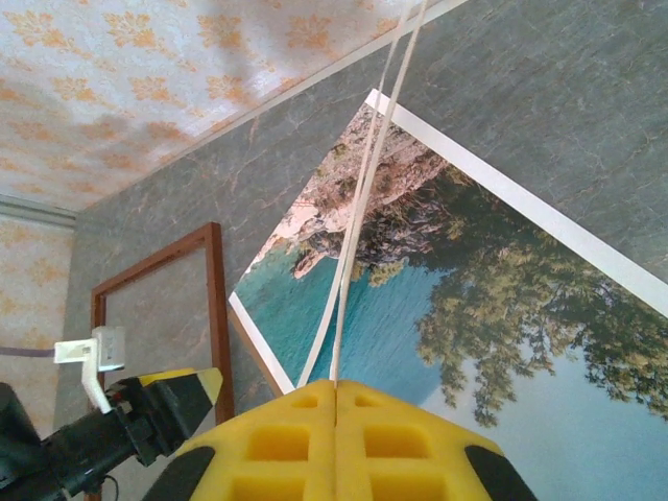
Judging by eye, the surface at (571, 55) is 311 mm from the camera.
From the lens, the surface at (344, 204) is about 419 mm away.
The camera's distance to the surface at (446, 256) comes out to 343 mm.
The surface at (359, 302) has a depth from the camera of 387 mm.
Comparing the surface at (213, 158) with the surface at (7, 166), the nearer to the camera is the surface at (213, 158).
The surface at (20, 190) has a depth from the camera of 764 mm.
